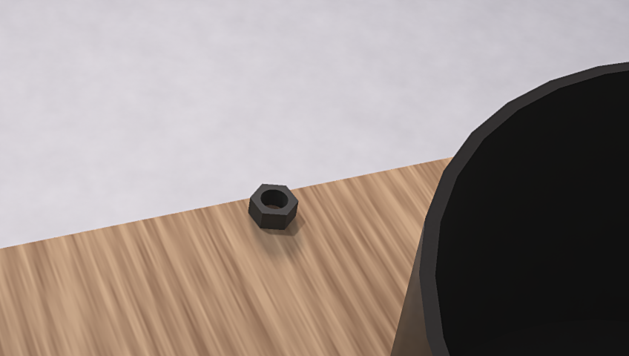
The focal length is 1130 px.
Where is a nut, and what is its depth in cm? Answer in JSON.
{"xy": [275, 199], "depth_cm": 34.8}
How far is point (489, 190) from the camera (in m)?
0.259
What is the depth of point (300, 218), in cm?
34.7
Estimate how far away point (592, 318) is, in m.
0.328
